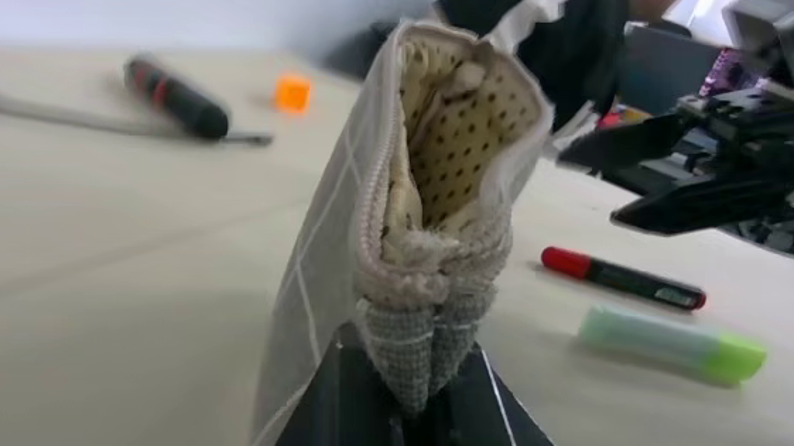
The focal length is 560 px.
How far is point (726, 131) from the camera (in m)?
0.273
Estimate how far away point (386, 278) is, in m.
0.060
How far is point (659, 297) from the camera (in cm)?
40.9
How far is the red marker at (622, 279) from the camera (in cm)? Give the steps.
True span ~ 12.6 cm
Edge pixels: (541, 255), (704, 303)
Span in the image = sqrt((704 - 541)**2 + (303 - 255)**2) = 170 px
Depth = focal length * true span / span in the image = 560 * 12.6 / 170 = 41.5 cm
